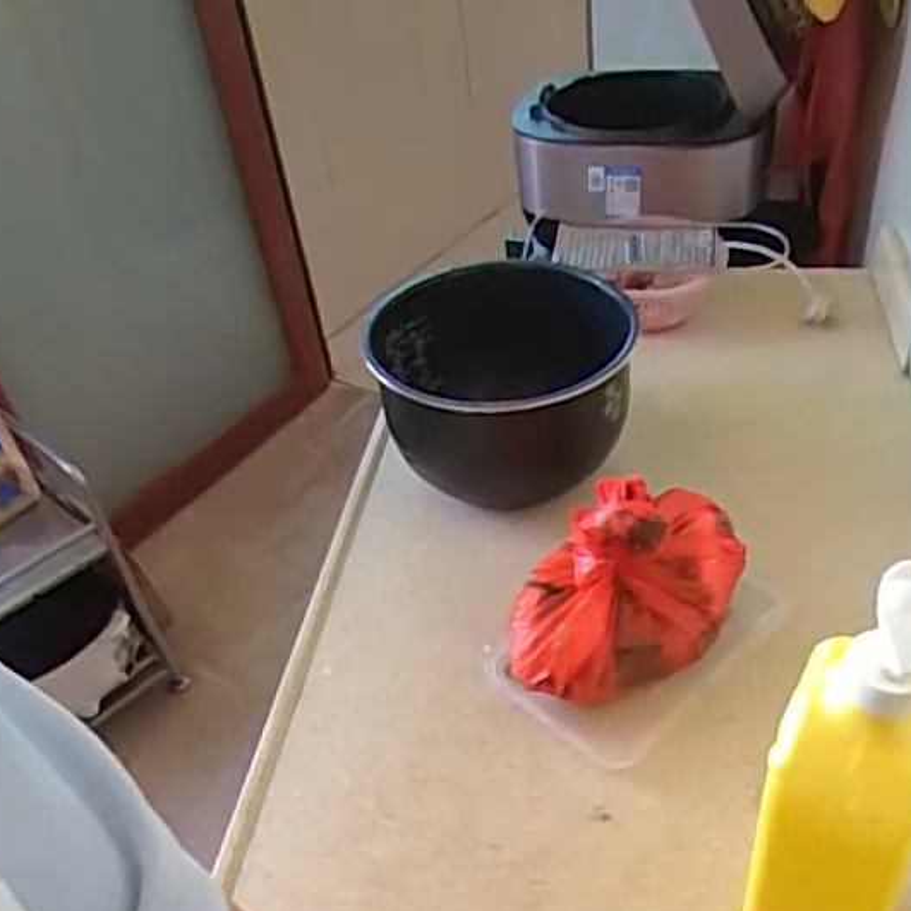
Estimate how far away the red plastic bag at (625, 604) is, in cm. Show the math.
Edges: (516, 595), (734, 595)
Physical size ≈ 15.6 cm
Size in pixels = 734 - 516 = 218 px
Focal length ≈ 950 px
Depth = focal length × physical size / size in pixels = 950 × 15.6 / 218 = 68.0 cm
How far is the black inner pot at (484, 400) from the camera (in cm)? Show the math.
Edges: (361, 337), (638, 337)
Physical size ≈ 24.6 cm
Size in pixels = 638 - 361 = 277 px
Depth = focal length × physical size / size in pixels = 950 × 24.6 / 277 = 84.4 cm
